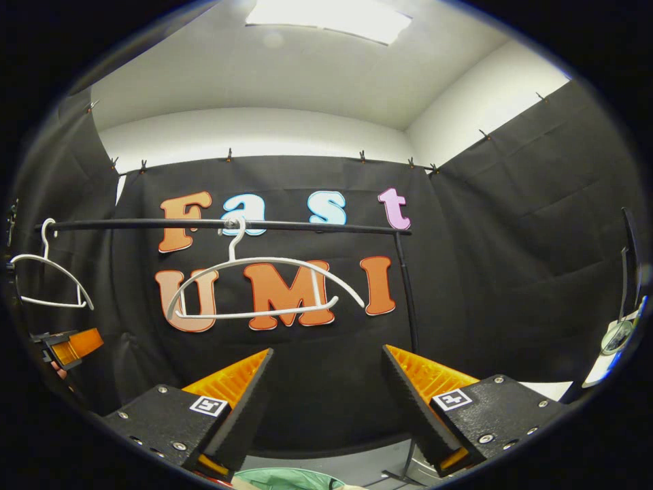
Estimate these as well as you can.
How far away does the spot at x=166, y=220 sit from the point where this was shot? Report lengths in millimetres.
316 mm
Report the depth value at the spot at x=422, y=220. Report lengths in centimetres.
123.1 cm
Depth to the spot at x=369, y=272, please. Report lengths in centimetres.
102.5 cm
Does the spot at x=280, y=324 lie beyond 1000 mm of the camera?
No
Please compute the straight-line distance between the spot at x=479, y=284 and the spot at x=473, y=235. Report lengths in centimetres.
32.9 cm
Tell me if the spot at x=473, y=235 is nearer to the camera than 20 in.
No
